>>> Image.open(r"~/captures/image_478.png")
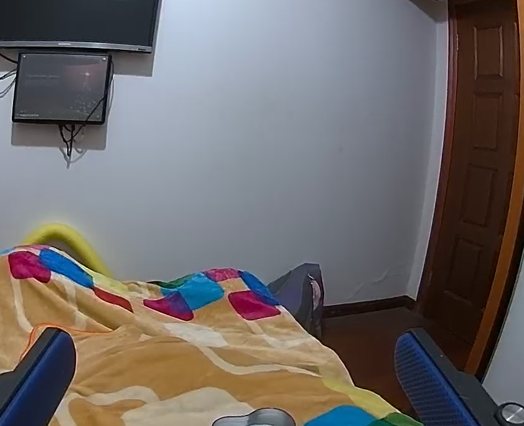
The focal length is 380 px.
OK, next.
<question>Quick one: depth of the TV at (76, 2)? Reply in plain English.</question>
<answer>It's roughly 1.25 m from the lens.</answer>
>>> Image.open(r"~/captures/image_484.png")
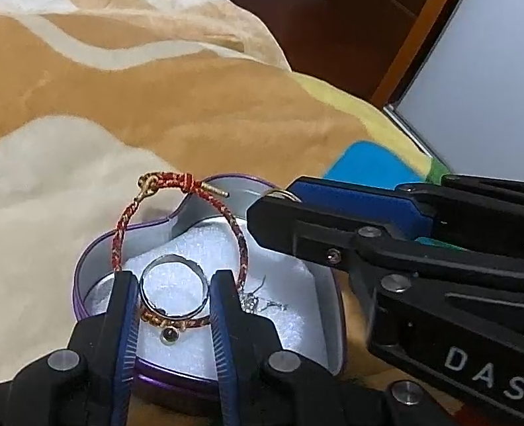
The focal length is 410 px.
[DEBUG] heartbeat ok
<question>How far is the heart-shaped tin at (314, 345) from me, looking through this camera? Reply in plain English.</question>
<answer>Roughly 0.14 m from the viewpoint.</answer>
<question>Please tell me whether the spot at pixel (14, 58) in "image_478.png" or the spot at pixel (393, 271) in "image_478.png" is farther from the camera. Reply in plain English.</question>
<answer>I think the spot at pixel (393, 271) in "image_478.png".</answer>
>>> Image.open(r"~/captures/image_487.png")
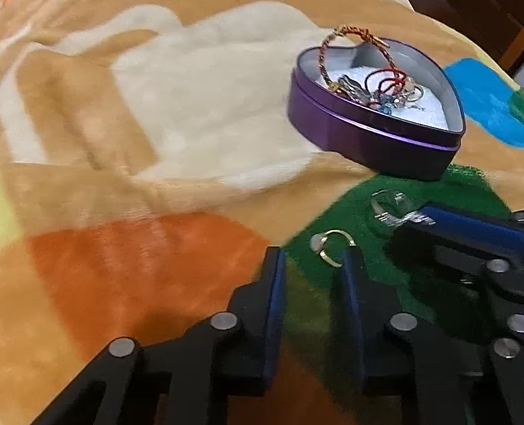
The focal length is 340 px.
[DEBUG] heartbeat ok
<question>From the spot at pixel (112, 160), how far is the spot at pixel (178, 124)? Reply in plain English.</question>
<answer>Around 0.04 m.</answer>
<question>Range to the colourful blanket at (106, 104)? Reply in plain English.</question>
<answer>0.17 m, roughly.</answer>
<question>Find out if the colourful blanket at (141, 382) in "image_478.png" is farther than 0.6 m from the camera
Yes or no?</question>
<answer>No.</answer>
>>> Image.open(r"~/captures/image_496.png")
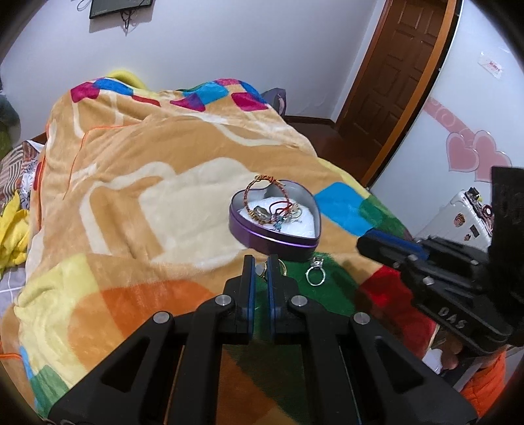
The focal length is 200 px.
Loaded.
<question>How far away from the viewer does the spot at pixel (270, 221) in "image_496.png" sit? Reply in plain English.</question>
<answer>About 0.21 m from the camera.</answer>
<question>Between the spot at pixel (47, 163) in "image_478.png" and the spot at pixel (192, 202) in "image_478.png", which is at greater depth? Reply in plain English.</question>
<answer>The spot at pixel (192, 202) in "image_478.png" is deeper.</answer>
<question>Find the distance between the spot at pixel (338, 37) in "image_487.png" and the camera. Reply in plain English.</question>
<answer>That's 0.19 m.</answer>
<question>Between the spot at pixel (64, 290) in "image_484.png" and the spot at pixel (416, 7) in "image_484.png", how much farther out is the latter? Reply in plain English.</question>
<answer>I'd say 1.43 m.</answer>
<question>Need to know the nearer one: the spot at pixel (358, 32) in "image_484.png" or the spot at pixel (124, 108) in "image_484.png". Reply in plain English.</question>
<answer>The spot at pixel (124, 108) in "image_484.png" is nearer.</answer>
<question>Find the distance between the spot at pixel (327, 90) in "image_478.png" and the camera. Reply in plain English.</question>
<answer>1.87 m or so.</answer>
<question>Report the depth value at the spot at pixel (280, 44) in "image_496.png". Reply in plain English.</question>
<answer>That's 1.15 m.</answer>
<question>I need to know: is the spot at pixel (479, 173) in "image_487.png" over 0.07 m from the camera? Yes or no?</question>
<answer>Yes.</answer>
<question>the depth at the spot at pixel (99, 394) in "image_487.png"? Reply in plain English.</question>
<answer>Roughly 0.06 m.</answer>
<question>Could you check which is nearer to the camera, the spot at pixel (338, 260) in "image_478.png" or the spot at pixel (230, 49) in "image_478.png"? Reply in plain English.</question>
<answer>The spot at pixel (230, 49) in "image_478.png" is closer.</answer>
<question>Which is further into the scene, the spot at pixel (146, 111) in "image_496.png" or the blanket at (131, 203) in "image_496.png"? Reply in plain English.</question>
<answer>Probably the spot at pixel (146, 111) in "image_496.png".</answer>
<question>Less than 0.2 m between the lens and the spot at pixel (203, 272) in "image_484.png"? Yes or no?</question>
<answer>Yes.</answer>
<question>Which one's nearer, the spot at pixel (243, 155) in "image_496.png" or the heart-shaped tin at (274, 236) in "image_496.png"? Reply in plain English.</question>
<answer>That would be the heart-shaped tin at (274, 236) in "image_496.png".</answer>
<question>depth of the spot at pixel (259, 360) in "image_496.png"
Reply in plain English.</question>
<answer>The camera is 0.13 m from the spot at pixel (259, 360) in "image_496.png".</answer>
